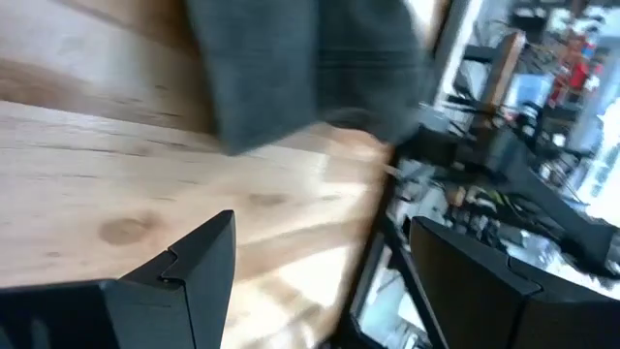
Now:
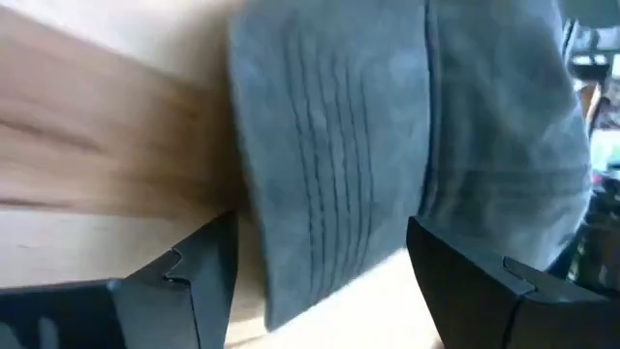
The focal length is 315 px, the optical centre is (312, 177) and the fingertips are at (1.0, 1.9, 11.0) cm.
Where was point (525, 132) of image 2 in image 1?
[374, 25]
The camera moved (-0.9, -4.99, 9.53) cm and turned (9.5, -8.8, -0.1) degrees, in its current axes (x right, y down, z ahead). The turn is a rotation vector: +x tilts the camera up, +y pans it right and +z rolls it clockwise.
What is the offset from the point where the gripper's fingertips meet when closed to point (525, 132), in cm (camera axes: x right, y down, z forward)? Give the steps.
In image 1: (374, 25)
Lens distortion: small
Corrected for the turn = (374, 25) rotated by (-9.5, 8.8, 0.1) degrees = (421, 81)
Shift in x = 421 − 525 = -104 px
Pixels from centre = 421 − 312 = 109 px
Depth = (focal length × move right − pixels from centre × move ahead) ÷ shift = (315 × (-0.9) − 109 × 9.53) ÷ (-104) = (-283.5 − 1038.77) ÷ (-104) = -1322.27 ÷ (-104) = 12.7 cm
Right of the camera = (x − centre x) × depth ÷ focal length = (525 − 312) × 12.7 ÷ 315 = 8.6 cm
Down from the camera = (y − centre y) × depth ÷ focal length = (132 − 177) × 12.7 ÷ 315 = -1.8 cm
From the fingertips = (right, down, depth) − fingertips = (8.6, -1.8, 12.7) − (1.0, 1.9, 11.0) = (7.6, -3.7, 1.7) cm
Between the fingers? no
